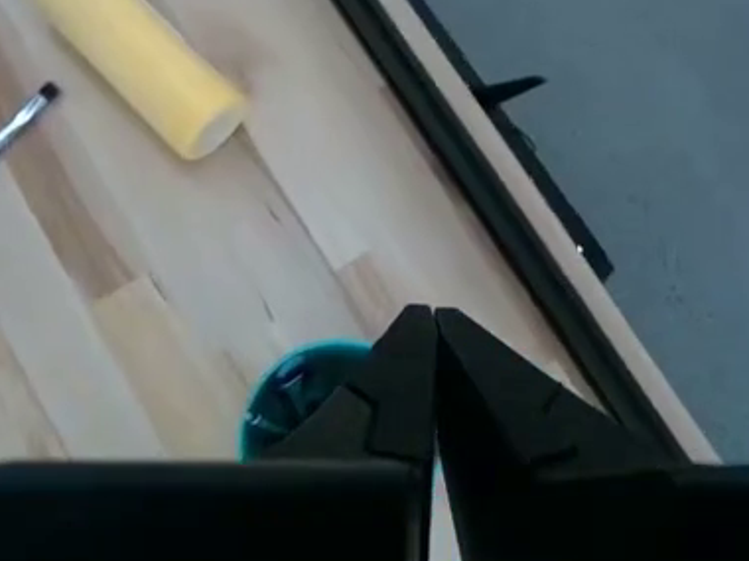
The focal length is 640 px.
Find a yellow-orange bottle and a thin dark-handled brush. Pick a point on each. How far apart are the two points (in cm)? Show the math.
Yellow-orange bottle: pixel (168, 83), depth ≈ 35.4 cm
Thin dark-handled brush: pixel (50, 91), depth ≈ 38.1 cm
Difference across the image ≈ 8.0 cm
Depth difference = 38.1 - 35.4 = 2.7 cm
Total distance = sqrt(difference across the image^2 + depth difference^2) = sqrt(8.0^2 + 2.7^2) = 8.4 cm
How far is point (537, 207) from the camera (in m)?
0.405
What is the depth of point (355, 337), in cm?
38.3
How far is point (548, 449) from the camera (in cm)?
6.1
